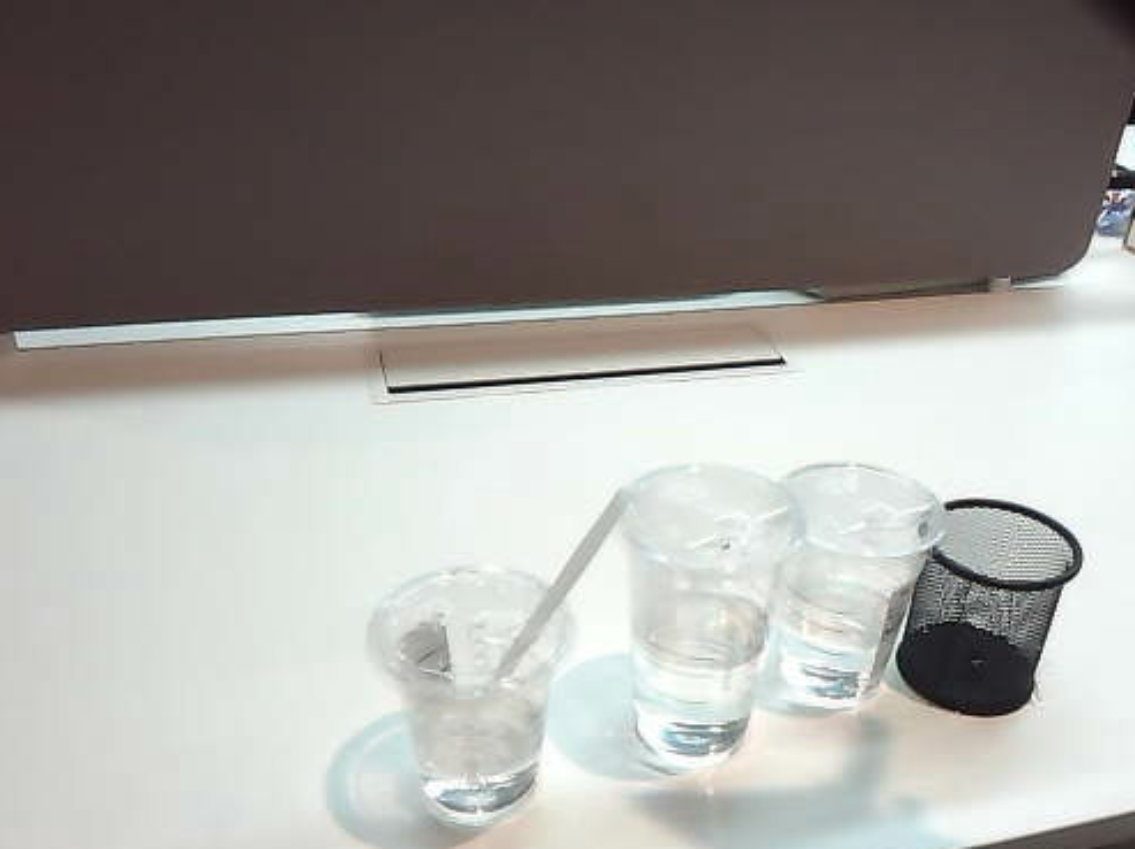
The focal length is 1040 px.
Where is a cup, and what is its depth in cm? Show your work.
Pixel: (440, 633)
Edges: (447, 569), (527, 794)
Size in the image = sqrt((527 - 447)^2 + (794 - 569)^2) = 239 px
Actual size ≈ 12.3 cm
Distance from the camera = focal length * actual size / size in the image = 1040 * 12.3 / 239 = 53.5 cm
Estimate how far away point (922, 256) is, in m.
1.147
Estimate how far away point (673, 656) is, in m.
0.526
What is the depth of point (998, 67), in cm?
103.0
